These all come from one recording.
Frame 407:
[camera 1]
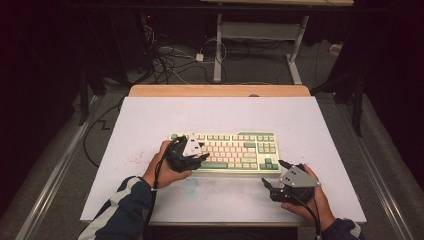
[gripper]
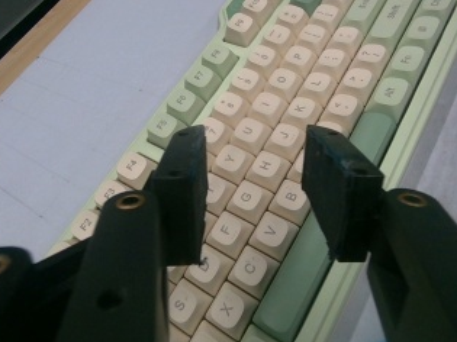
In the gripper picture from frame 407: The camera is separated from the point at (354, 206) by 3.2 inches.
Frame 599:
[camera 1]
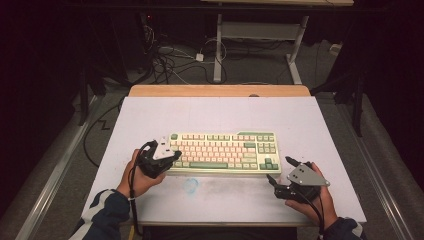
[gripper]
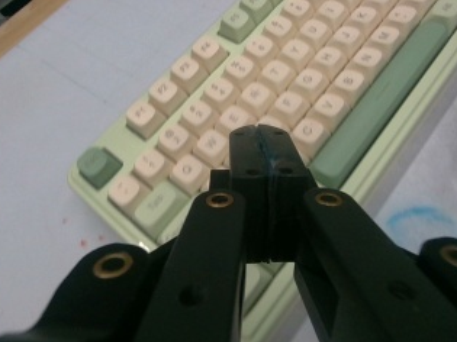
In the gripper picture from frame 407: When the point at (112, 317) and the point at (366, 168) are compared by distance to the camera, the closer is the point at (112, 317).
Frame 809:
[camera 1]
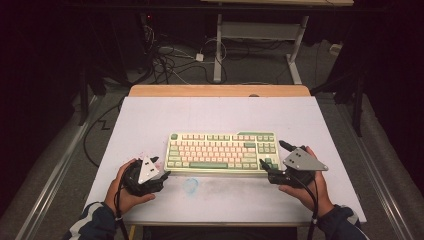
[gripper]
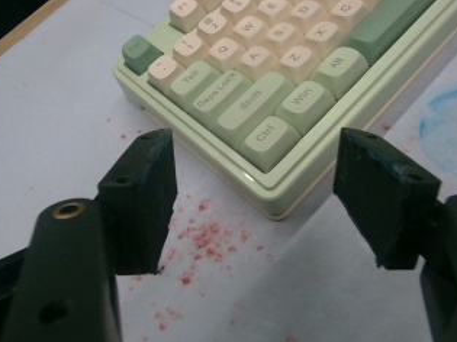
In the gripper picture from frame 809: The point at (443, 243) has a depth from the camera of 2.9 inches.
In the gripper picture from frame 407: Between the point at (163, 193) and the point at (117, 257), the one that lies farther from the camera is the point at (163, 193).
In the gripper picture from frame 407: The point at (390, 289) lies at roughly 2.9 inches from the camera.
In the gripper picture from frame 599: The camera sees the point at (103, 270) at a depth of 2.4 inches.
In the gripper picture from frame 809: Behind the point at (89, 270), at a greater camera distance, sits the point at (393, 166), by 1.0 inches.
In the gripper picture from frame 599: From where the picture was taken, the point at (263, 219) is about 3.6 inches away.
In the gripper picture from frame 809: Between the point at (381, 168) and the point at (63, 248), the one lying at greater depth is the point at (381, 168).
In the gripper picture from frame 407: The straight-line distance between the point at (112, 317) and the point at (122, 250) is 0.6 inches.
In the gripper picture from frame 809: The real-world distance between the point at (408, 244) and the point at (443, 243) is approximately 0.4 inches.
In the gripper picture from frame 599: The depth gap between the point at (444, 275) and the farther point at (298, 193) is 1.3 inches.
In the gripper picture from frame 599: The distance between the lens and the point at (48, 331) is 1.9 inches.
